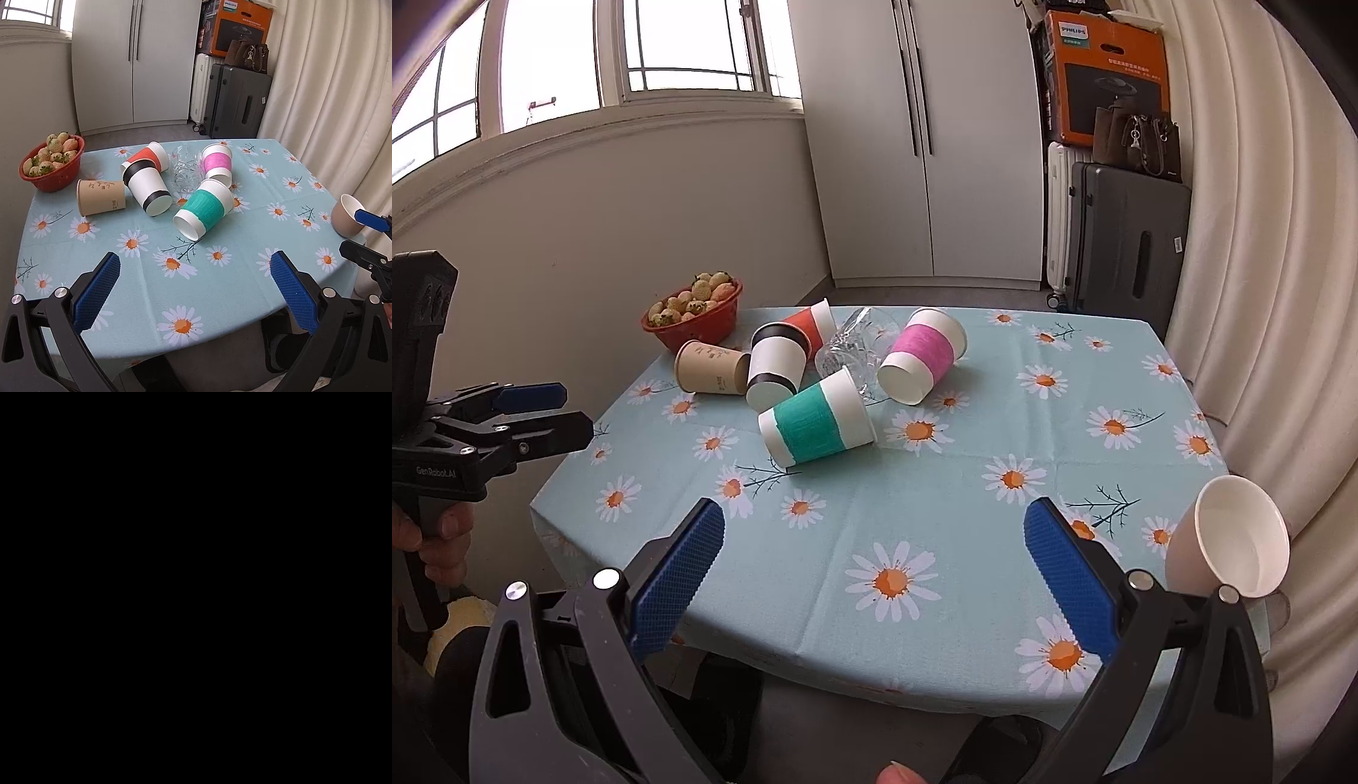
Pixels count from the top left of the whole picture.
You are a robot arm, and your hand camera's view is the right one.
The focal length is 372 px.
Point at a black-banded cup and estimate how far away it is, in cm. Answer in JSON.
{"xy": [775, 366], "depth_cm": 38.4}
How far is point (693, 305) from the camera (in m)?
0.54
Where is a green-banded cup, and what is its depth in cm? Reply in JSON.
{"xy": [817, 425], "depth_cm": 30.9}
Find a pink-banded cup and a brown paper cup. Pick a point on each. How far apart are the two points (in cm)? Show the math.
Pink-banded cup: at (923, 356), depth: about 36.5 cm
Brown paper cup: at (712, 375), depth: about 41.8 cm
Gap in the image plane: about 24.3 cm
Depth gap = 41.8 - 36.5 = 5.3 cm
Total distance = sqrt(gap in the image plane^2 + depth gap^2) = sqrt(24.3^2 + 5.3^2) = 24.9 cm
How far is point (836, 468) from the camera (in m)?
0.34
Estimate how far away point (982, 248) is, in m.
1.50
